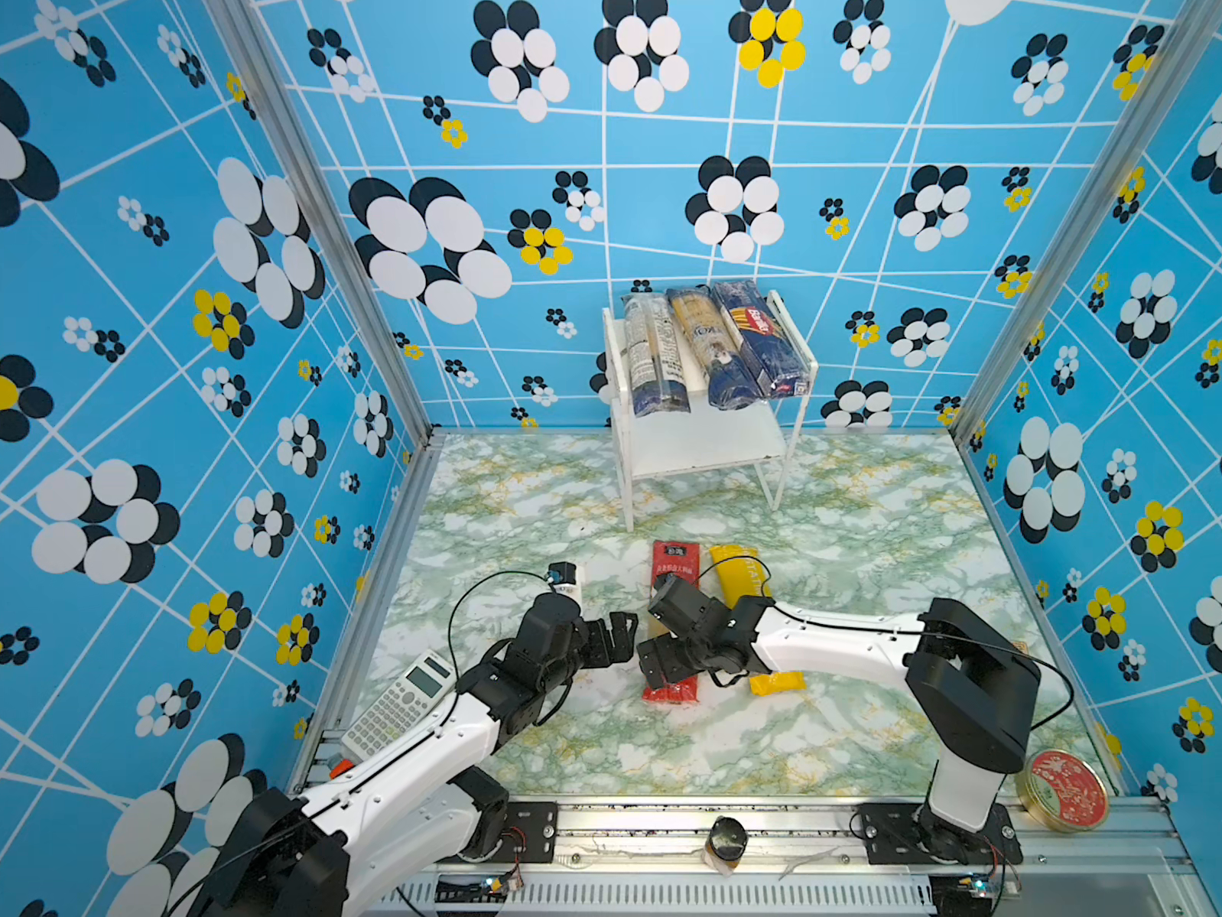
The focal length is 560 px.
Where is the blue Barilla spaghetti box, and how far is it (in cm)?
(761, 332), 83.1 cm
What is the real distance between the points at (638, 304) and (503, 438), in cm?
47.6
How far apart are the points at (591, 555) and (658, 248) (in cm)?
55.2
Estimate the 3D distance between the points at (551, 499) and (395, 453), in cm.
35.5
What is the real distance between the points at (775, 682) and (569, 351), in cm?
69.5
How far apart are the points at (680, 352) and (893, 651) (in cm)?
53.3
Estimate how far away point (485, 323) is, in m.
1.071
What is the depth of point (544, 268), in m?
0.986
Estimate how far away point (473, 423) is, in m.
1.262
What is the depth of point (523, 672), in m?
0.646
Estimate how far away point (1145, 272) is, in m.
0.790
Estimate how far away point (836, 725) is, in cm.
84.4
